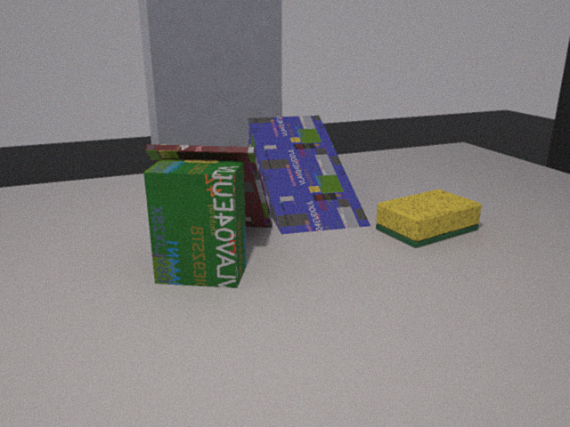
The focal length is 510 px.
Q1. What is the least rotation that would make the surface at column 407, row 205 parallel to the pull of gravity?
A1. roughly 90 deg

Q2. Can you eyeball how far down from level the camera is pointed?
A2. roughly 20 deg

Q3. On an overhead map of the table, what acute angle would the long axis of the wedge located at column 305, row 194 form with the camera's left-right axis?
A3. roughly 77 deg

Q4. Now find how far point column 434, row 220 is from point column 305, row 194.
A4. roughly 139 millimetres

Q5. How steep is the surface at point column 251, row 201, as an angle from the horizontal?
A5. roughly 46 deg

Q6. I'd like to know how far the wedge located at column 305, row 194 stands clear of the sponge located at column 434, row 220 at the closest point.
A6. roughly 8 millimetres

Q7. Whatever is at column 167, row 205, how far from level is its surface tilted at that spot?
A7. roughly 90 deg

